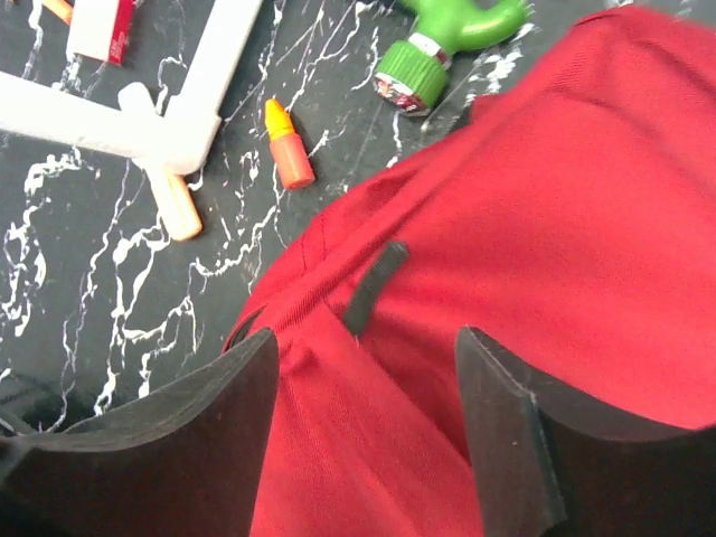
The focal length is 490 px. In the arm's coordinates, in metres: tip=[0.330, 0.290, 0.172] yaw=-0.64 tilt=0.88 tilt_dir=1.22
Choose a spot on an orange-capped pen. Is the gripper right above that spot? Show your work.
Orange-capped pen: pixel (295, 172)
Spot straight below the gripper: (418, 311)
Gap right in the picture ≈ -0.095 m
Gap up in the picture ≈ 0.076 m
Picture right, in the arm's axes = (cos(yaw), sin(yaw)) = (cos(-0.64), sin(-0.64)) = (0.802, -0.597)
Picture up, in the arm's axes = (-sin(yaw), cos(yaw)) = (0.597, 0.802)
Move = gap right * picture right + gap up * picture up = -0.095 * (0.802, -0.597) + 0.076 * (0.597, 0.802) = (-0.031, 0.118) m
Goal = tip + move = (0.330, 0.290) + (-0.031, 0.118) = (0.299, 0.408) m
Length of the move = sqrt((-0.031)^2 + 0.118^2) = 0.122 m
Lined up (within 0.02 m)? 0.122 >= 0.02, so no
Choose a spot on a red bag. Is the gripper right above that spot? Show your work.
Red bag: pixel (619, 223)
Spot straight below the gripper: (418, 311)
Gap right in the picture ≈ 0.081 m
Gap up in the picture ≈ 0.038 m
Picture right, in the arm's axes = (cos(yaw), sin(yaw)) = (cos(-0.64), sin(-0.64)) = (0.802, -0.597)
Picture up, in the arm's axes = (-sin(yaw), cos(yaw)) = (0.597, 0.802)
Move = gap right * picture right + gap up * picture up = 0.081 * (0.802, -0.597) + 0.038 * (0.597, 0.802) = (0.088, -0.018) m
Goal = tip + move = (0.330, 0.290) + (0.088, -0.018) = (0.418, 0.272) m
Length of the move = sqrt(0.088^2 + (-0.018)^2) = 0.090 m
Lined up (within 0.02 m)? 0.090 >= 0.02, so no
